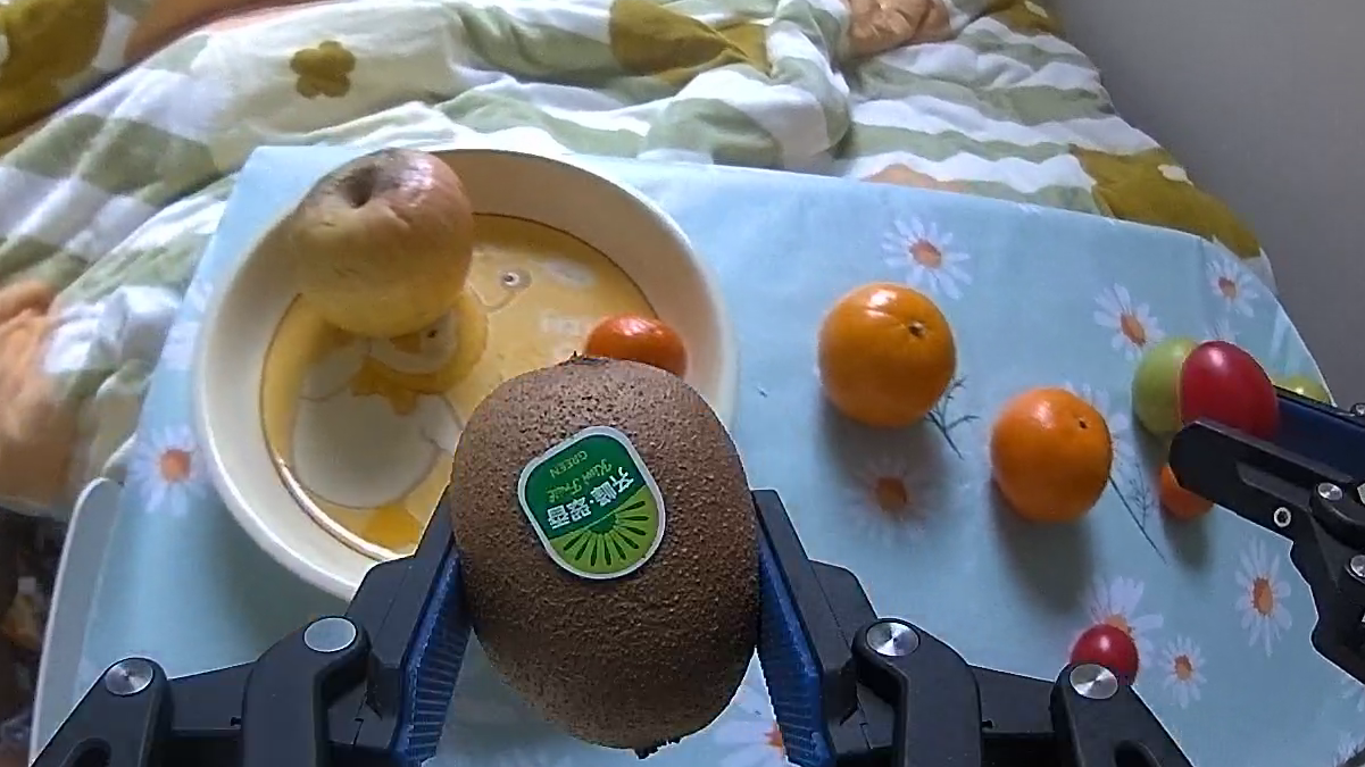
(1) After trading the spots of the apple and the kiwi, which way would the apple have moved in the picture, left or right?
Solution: Right
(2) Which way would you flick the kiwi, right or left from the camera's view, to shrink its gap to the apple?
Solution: Left
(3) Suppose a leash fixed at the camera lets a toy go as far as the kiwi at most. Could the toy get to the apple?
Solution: No
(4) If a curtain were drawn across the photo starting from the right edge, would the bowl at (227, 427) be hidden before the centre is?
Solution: No
